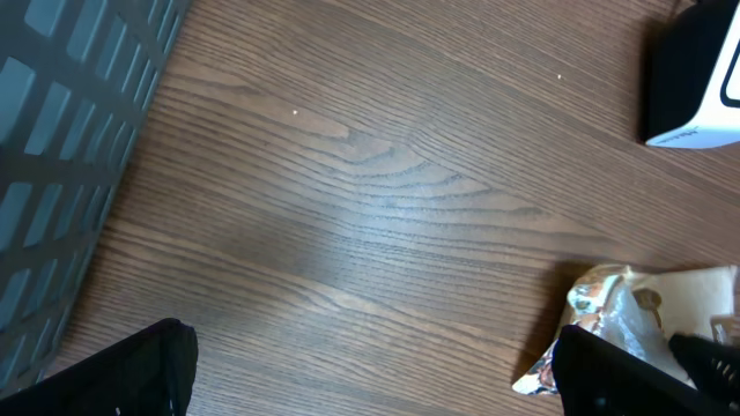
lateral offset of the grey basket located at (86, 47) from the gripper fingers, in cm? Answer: 10.4 cm left
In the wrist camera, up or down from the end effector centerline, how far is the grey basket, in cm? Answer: 6.5 cm up
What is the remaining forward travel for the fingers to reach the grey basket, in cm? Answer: 7.7 cm
